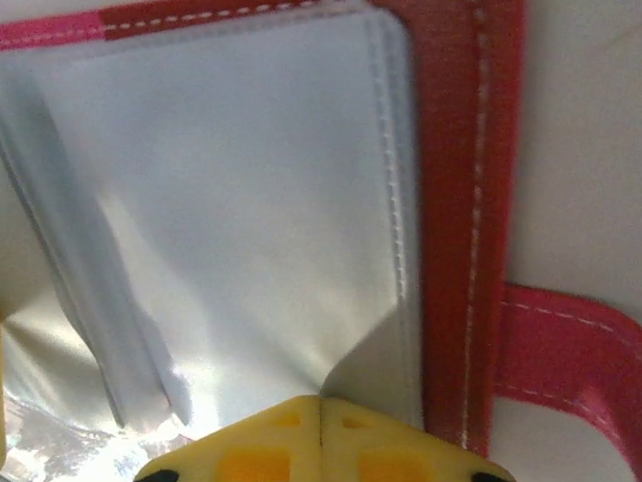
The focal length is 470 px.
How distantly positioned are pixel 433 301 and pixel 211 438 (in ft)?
0.136

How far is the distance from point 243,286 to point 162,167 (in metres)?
0.026

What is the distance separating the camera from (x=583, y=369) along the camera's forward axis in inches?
2.75

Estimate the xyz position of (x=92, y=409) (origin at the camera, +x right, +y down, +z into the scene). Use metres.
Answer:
(-0.064, 0.047, 0.127)

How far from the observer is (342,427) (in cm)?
7.6

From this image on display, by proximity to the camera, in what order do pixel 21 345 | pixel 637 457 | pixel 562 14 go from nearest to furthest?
pixel 562 14, pixel 637 457, pixel 21 345

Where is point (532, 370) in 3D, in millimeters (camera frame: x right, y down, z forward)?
(34, 21, 74)

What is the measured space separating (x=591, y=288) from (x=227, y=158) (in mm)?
57

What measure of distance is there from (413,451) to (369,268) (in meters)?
0.029

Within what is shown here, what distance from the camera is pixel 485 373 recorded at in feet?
0.255

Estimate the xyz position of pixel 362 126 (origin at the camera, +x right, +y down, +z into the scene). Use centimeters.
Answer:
(0.6, -1.6, 6.6)

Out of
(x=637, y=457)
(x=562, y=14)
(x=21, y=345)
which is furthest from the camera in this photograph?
(x=21, y=345)

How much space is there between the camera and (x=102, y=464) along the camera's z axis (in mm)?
170

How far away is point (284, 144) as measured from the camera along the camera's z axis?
72mm

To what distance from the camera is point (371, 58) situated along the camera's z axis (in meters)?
0.061

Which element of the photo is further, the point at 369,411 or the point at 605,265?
the point at 369,411

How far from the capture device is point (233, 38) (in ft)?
0.221

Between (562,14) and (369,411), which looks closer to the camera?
(562,14)

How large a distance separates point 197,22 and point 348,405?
2.68 inches

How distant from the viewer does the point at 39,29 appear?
8.4 cm

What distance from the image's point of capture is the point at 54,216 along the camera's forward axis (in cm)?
9.7

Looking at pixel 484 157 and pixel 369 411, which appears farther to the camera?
pixel 369 411
